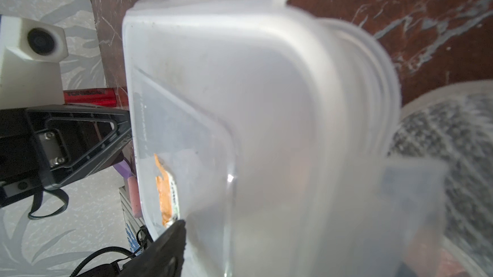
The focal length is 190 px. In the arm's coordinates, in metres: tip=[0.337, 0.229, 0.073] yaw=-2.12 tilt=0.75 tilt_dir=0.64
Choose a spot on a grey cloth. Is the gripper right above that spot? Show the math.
Grey cloth: pixel (475, 124)
Spot straight below the gripper: (323, 178)
Offset right in the image ≈ 0.069 m
Offset up in the image ≈ 0.052 m
Image right, in the arm's axes = (cos(yaw), sin(yaw)) = (cos(-2.12), sin(-2.12)) = (-0.522, -0.853)
Image up, in the arm's axes = (-sin(yaw), cos(yaw)) = (0.853, -0.522)
Move = offset right × image right + offset up × image up = 0.069 × (-0.522, -0.853) + 0.052 × (0.853, -0.522) = (0.008, -0.086) m
Goal = tip + move = (0.337, 0.229) + (0.008, -0.086) = (0.345, 0.143) m
Length of the move = √(0.008² + (-0.086)²) = 0.086 m
Lined up (within 0.02 m)? 0.086 ≥ 0.02, so no
